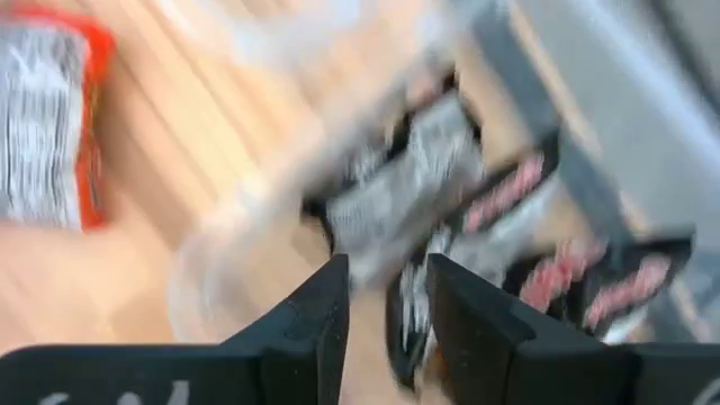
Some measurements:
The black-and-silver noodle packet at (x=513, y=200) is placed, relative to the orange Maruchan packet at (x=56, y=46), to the right in this shot.
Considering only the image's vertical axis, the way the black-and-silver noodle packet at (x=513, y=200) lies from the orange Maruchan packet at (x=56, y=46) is down.
